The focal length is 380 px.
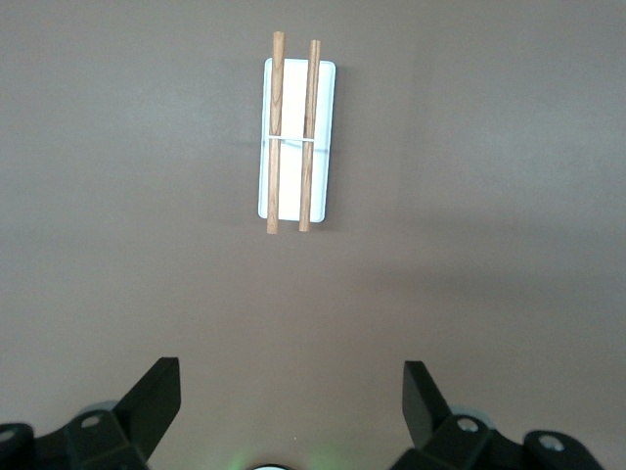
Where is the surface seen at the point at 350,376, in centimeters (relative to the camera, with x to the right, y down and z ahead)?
(6.0, 23.7, 65.5)

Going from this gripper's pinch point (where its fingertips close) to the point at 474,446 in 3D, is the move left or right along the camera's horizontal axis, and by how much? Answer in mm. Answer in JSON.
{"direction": "right", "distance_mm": 51}

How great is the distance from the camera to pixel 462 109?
22.30 inches

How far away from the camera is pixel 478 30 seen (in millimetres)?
545

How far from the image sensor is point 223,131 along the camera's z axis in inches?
23.12

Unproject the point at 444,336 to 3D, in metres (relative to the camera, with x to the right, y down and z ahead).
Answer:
(0.215, 0.163, 0.634)

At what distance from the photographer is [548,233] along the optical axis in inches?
23.40

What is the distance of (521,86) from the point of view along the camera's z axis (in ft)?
1.826

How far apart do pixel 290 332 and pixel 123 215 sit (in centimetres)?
33.7

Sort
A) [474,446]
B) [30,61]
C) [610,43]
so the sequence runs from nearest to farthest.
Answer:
[474,446] → [610,43] → [30,61]

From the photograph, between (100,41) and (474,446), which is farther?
(100,41)

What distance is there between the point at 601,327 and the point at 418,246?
0.334m

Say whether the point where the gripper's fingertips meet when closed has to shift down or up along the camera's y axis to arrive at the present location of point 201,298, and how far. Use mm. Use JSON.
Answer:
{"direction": "down", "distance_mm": 37}

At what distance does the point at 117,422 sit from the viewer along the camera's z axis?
0.110 m

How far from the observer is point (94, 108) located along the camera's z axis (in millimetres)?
588

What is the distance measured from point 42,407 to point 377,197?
0.714 m

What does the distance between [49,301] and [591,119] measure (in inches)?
36.36

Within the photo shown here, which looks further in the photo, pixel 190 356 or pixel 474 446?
pixel 190 356

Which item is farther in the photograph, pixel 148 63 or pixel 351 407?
pixel 351 407

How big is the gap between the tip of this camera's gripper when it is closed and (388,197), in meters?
0.467

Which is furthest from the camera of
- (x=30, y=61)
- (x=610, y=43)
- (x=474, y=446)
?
(x=30, y=61)

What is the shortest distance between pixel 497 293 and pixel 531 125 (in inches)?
10.43

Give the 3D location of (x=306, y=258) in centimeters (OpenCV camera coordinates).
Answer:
(-1.5, 3.2, 62.0)

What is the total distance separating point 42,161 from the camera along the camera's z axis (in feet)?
1.991

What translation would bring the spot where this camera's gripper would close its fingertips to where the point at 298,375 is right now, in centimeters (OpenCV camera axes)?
(-2.0, 17.5, 49.5)

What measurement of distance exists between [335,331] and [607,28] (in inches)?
23.73

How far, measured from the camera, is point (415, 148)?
0.580m
